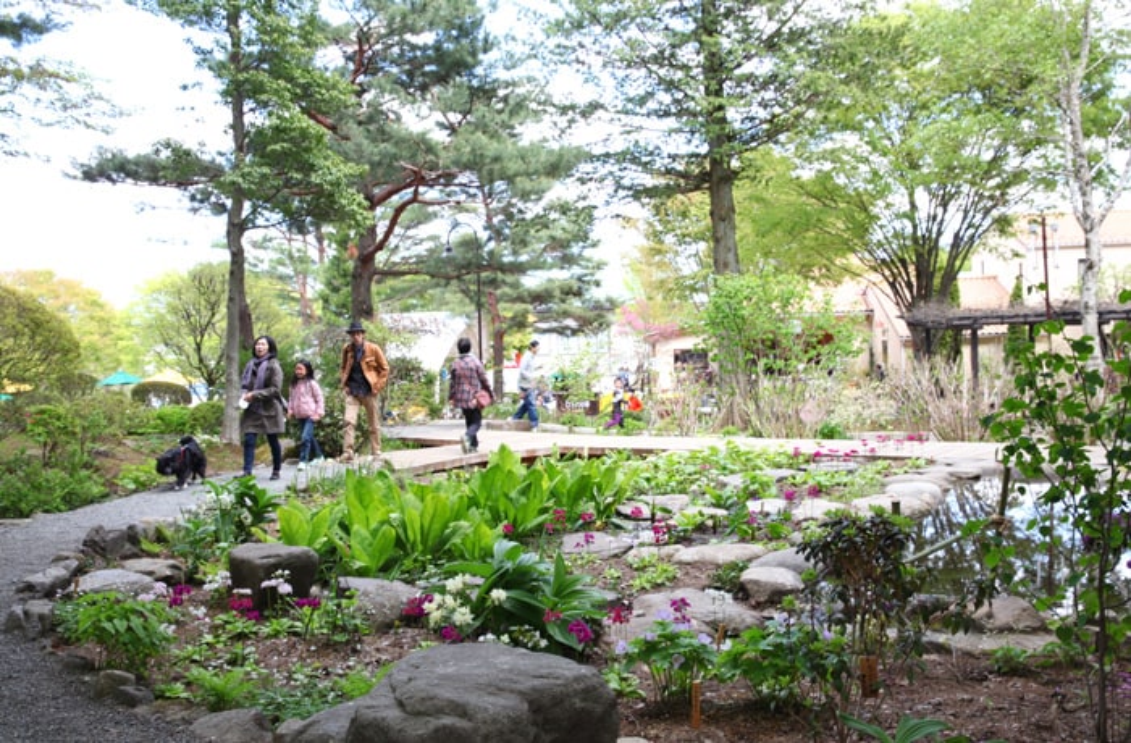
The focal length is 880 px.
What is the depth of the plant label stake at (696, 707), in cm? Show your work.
Edges: (696, 679), (695, 729)
True span ≈ 15.0 cm
Span in pixels = √((696 - 695)² + (729 - 679)²) = 50 px
Depth = focal length × true span / span in pixels = 880 × 15.0 / 50 = 264.0 cm
